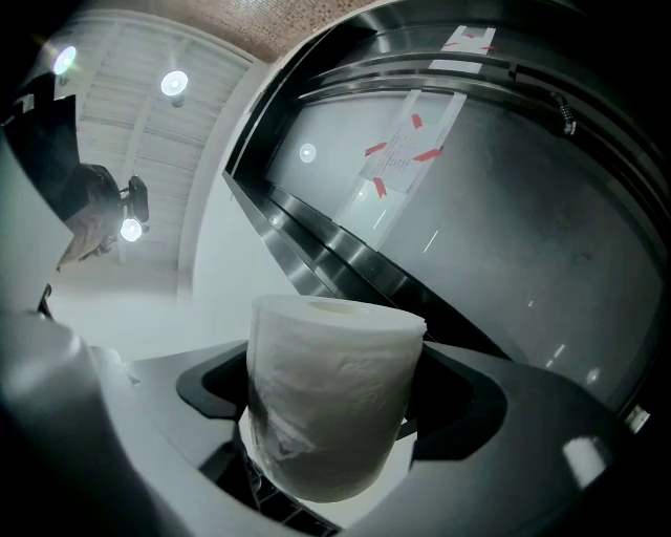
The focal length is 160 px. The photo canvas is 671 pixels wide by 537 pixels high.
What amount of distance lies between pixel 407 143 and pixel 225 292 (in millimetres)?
1317

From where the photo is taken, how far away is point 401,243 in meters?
0.476

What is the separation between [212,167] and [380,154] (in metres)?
3.739

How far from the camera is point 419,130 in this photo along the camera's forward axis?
43.5 cm

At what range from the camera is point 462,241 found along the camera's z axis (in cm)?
36.3

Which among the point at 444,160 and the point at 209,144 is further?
the point at 209,144

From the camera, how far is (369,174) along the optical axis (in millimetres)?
563

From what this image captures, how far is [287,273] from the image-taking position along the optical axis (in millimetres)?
443

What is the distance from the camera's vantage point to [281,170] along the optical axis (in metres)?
1.008

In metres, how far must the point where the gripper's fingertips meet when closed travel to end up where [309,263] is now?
0.324

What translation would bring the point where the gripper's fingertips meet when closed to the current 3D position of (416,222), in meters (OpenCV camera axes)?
(0.257, -0.189, 0.341)

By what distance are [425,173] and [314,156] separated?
0.637m

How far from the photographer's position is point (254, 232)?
73.9cm

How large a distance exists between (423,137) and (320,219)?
1.711 feet

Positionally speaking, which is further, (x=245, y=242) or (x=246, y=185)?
(x=246, y=185)

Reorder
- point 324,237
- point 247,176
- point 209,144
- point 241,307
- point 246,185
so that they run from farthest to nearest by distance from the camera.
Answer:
point 209,144 → point 247,176 → point 246,185 → point 241,307 → point 324,237

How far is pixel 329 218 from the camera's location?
26.33 inches

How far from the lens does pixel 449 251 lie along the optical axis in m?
0.385

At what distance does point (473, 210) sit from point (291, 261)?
531 mm

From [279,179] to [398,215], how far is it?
0.919m

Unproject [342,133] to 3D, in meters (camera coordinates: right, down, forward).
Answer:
(0.036, -0.686, 0.675)

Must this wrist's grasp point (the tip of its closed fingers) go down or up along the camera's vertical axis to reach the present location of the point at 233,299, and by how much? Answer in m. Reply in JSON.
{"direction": "down", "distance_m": 0.148}

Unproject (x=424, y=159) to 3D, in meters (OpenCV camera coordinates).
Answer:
(0.298, -0.360, 0.432)

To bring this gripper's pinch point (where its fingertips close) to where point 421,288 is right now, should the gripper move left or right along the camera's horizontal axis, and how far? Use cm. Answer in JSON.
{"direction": "right", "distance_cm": 25.5}

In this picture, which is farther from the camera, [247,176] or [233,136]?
[233,136]

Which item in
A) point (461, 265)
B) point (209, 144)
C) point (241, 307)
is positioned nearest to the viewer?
point (461, 265)

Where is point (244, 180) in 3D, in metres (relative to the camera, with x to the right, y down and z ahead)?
(-0.754, -0.720, 1.126)
